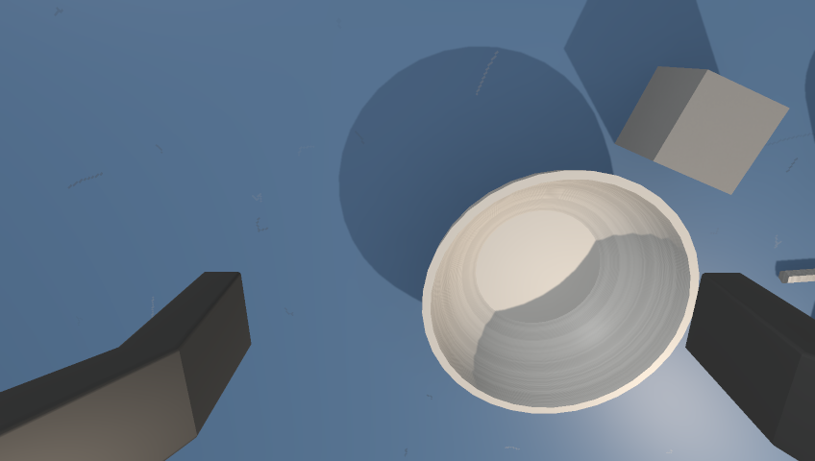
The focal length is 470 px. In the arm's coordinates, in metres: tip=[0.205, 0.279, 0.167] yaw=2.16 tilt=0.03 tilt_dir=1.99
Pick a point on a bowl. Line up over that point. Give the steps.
Bowl: at (559, 291)
Going straight down, the gripper lands at: (439, 196)
Offset right in the image ≈ 0.052 m
Offset up in the image ≈ -0.042 m
Image right, in the arm's axes = (cos(yaw), sin(yaw)) = (cos(2.16), sin(2.16)) = (-0.556, 0.831)
Image up, in the arm's axes = (-sin(yaw), cos(yaw)) = (-0.831, -0.556)
Move = offset right · image right + offset up · image up = 0.052 · (-0.556, 0.831) + (-0.042) · (-0.831, -0.556) = (0.006, 0.067) m
New position = tip + move = (0.205, 0.279) + (0.006, 0.067) = (0.211, 0.346) m
Distance to move = √(0.006² + 0.067²) = 0.067 m
Already lined up (within 0.02 m)? 0.067 ≥ 0.02, so no
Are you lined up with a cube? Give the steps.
Cube: at (701, 125)
Going straight down, the gripper lands at: (439, 196)
Offset right in the image ≈ 0.080 m
Offset up in the image ≈ 0.032 m
Image right, in the arm's axes = (cos(yaw), sin(yaw)) = (cos(2.16), sin(2.16)) = (-0.556, 0.831)
Image up, in the arm's axes = (-sin(yaw), cos(yaw)) = (-0.831, -0.556)
Move = offset right · image right + offset up · image up = 0.080 · (-0.556, 0.831) + 0.032 · (-0.831, -0.556) = (-0.071, 0.049) m
New position = tip + move = (0.205, 0.279) + (-0.071, 0.049) = (0.134, 0.328) m
Distance to move = √((-0.071)² + 0.049²) = 0.086 m
Lined up (within 0.02 m)? 0.086 ≥ 0.02, so no
